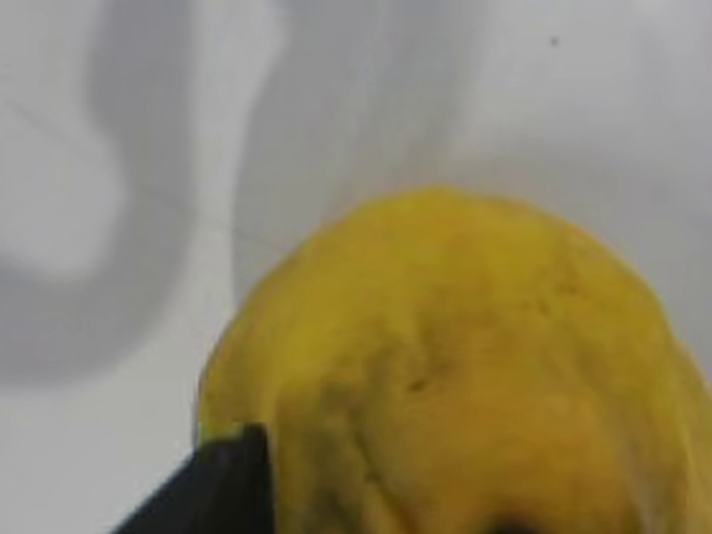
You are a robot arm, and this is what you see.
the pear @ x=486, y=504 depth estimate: 12 centimeters
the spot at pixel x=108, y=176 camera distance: 19 centimeters
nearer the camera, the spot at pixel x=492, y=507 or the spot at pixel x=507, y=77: the spot at pixel x=492, y=507
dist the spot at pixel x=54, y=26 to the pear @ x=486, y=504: 10 centimeters
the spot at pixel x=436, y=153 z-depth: 19 centimeters
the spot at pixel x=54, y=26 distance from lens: 19 centimeters
